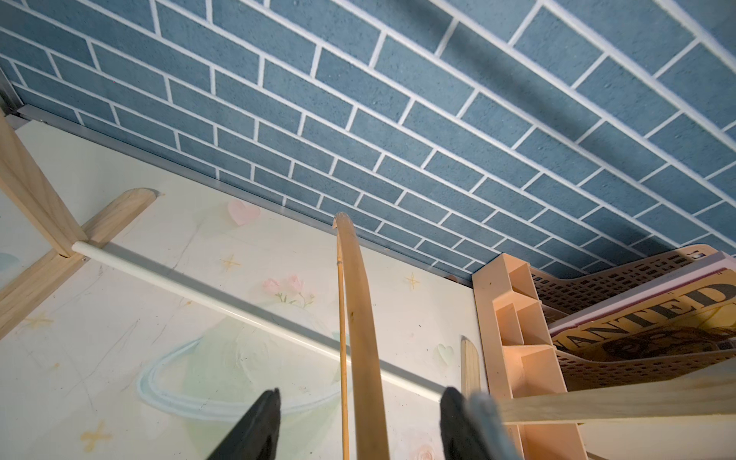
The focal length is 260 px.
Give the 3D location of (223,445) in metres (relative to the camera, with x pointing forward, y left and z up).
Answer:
(0.067, 0.035, -0.048)

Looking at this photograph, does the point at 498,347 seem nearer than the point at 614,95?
No

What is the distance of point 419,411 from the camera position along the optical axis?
0.39 m

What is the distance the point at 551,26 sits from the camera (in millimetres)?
251

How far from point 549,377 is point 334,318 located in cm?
36.2

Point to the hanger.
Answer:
(358, 318)

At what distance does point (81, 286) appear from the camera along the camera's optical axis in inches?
12.11

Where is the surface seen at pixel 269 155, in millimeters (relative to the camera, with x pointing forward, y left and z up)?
(416, 146, 139)

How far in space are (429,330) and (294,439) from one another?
269mm

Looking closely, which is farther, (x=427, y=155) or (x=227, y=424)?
(x=427, y=155)

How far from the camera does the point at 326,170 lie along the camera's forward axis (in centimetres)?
42.2

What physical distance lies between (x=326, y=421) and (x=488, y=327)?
1.090 ft

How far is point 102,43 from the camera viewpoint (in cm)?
31.9

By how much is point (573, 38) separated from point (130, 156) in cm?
61.2

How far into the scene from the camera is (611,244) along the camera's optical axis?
17.96 inches

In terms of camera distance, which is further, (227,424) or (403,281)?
(403,281)

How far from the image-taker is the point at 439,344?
1.520 ft

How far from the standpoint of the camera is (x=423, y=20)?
10.03 inches
